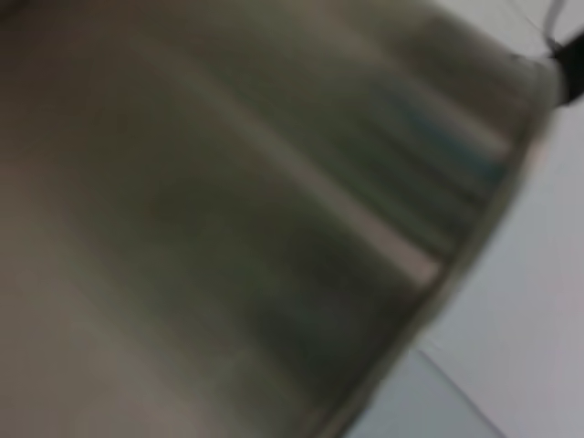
Depth of the spot at (540, 184) from the viewer in centimetres? A rough figure will do. Number only. Answer: 69
Compute the norm of the vector from the spot at (503, 307) to the spot at (557, 15). (in centimetres) A rough figure will do. Number only. Answer: 37
Depth reading at the spot at (560, 359) in centimetres? A rough figure will do. Number only. Answer: 74
Tell me the distance between the spot at (540, 184) and the spot at (470, 15). (in centimetres) A rough figure will do. Number only. Answer: 22
